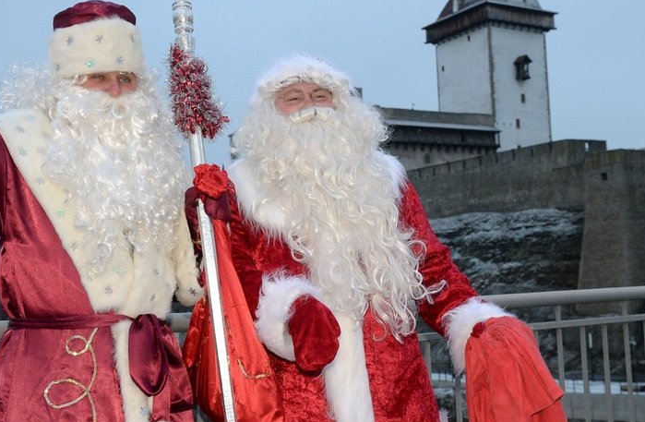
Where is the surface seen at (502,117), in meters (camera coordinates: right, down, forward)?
(8.90, -4.62, 39.73)

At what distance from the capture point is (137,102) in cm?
201

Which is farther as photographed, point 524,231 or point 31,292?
point 524,231

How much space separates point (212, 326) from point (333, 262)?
414mm

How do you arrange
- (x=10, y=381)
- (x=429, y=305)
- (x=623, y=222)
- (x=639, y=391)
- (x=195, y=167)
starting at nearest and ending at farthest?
1. (x=10, y=381)
2. (x=195, y=167)
3. (x=429, y=305)
4. (x=639, y=391)
5. (x=623, y=222)

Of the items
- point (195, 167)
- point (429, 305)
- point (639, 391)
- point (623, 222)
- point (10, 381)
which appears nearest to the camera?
point (10, 381)

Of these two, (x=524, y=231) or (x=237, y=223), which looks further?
(x=524, y=231)

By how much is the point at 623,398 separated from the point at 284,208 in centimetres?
1349

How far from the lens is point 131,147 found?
1.98 meters

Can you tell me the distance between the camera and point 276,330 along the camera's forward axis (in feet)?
6.75

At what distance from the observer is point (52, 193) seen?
185 cm

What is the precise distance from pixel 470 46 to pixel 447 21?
216cm

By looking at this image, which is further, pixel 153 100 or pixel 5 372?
pixel 153 100

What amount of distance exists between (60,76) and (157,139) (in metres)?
0.29

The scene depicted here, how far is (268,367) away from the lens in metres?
2.07

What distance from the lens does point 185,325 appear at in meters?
2.38

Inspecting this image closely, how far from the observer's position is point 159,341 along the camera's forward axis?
72.5 inches

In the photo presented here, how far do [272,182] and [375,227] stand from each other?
0.34m

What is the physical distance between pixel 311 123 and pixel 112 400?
1.04 metres

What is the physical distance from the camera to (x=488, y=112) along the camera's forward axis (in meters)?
39.5

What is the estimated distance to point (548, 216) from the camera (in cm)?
2649

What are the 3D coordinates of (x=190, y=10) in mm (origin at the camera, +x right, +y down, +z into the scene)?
(-356, -541, 2120)

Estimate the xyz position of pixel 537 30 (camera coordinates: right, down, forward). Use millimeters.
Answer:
(10879, -9124, 40793)
